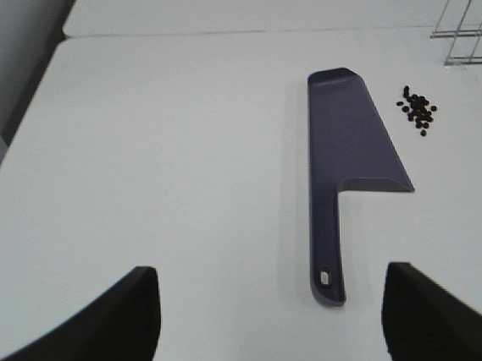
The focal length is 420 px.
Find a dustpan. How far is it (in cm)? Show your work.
Pixel: (346, 152)
Opposite edges: (309, 187), (412, 186)
Apparent size = sqrt((412 - 309)**2 + (187 - 186)**2) = 103 px
True size ~ 10.8 cm
Depth = focal length * true size / apparent size = 420 * 10.8 / 103 = 44.0 cm
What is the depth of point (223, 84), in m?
0.545
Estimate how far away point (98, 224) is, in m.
0.414
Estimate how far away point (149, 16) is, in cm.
64.4
